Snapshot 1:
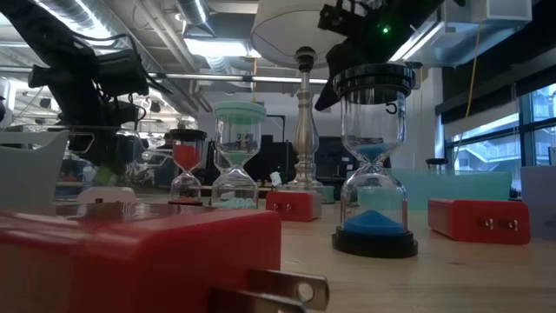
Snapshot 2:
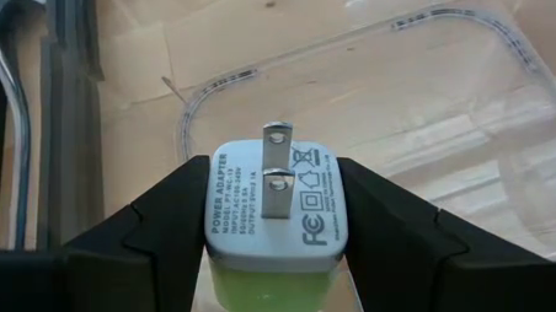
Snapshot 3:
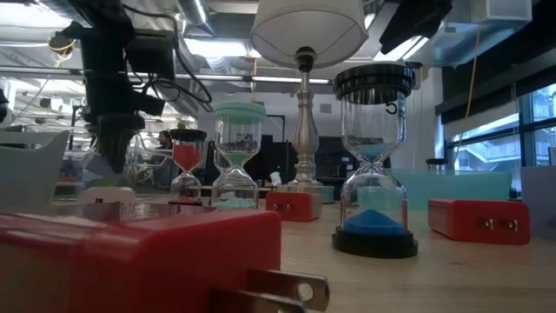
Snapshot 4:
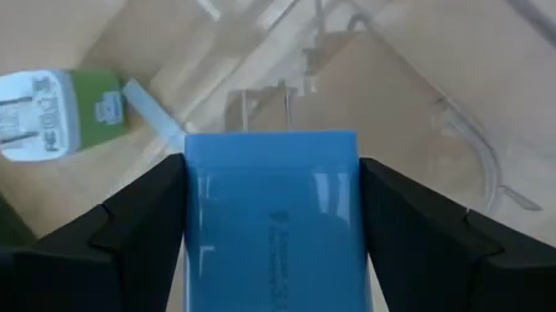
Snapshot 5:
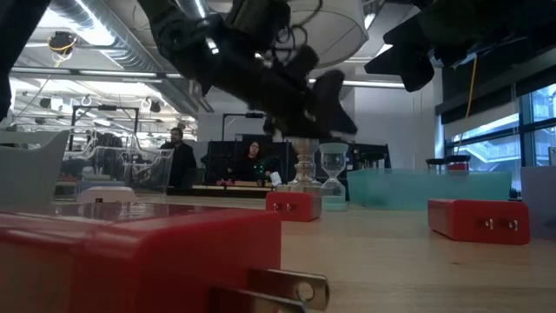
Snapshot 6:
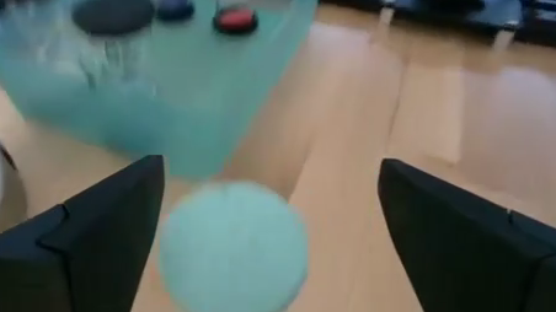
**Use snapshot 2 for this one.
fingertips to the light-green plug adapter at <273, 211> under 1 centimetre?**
nope

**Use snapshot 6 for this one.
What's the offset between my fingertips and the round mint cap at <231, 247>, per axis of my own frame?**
Go 1.0 centimetres to the left, 2.2 centimetres down and 0.3 centimetres back.

